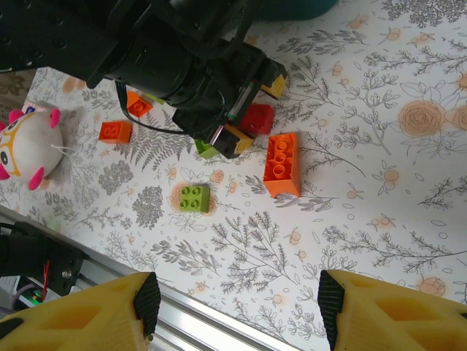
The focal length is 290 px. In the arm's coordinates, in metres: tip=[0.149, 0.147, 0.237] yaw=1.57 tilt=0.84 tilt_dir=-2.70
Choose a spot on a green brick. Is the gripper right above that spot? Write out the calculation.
Green brick: pixel (195, 197)
Going straight down, the gripper lands at: (333, 268)
Gap right in the image ≈ -0.154 m
Gap up in the image ≈ 0.087 m
Image right, in the arm's axes = (cos(yaw), sin(yaw)) = (cos(1.57), sin(1.57)) = (0.001, 1.000)
Image up, in the arm's axes = (-sin(yaw), cos(yaw)) = (-1.000, 0.001)
Move = gap right × image right + gap up × image up = -0.154 × (0.001, 1.000) + 0.087 × (-1.000, 0.001) = (-0.087, -0.154) m
New position = tip + move = (0.149, 0.147) + (-0.087, -0.154) = (0.062, -0.007) m
Length of the move = √((-0.087)² + (-0.154)²) = 0.177 m
Lined up (within 0.02 m)? 0.177 ≥ 0.02, so no
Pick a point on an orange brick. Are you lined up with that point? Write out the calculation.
Orange brick: pixel (115, 131)
Going straight down, the gripper lands at: (333, 268)
Gap right in the image ≈ -0.305 m
Gap up in the image ≈ 0.209 m
Image right, in the arm's axes = (cos(yaw), sin(yaw)) = (cos(1.57), sin(1.57)) = (0.001, 1.000)
Image up, in the arm's axes = (-sin(yaw), cos(yaw)) = (-1.000, 0.001)
Move = gap right × image right + gap up × image up = -0.305 × (0.001, 1.000) + 0.209 × (-1.000, 0.001) = (-0.209, -0.305) m
New position = tip + move = (0.149, 0.147) + (-0.209, -0.305) = (-0.060, -0.158) m
Length of the move = √((-0.209)² + (-0.305)²) = 0.370 m
Lined up (within 0.02 m)? 0.370 ≥ 0.02, so no
